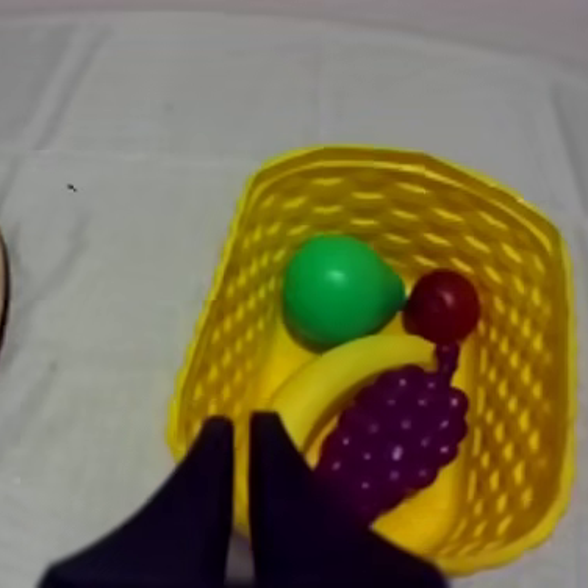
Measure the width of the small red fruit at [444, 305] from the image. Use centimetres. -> Something like 4.4 cm.
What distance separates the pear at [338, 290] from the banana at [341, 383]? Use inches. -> Looks like 2.1 in.
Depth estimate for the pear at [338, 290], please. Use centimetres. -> Looks like 34.1 cm.
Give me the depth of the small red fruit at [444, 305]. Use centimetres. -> 35.2 cm.
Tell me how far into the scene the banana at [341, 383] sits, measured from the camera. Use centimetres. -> 32.9 cm or so.
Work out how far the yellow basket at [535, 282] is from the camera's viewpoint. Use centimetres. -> 32.5 cm from the camera.
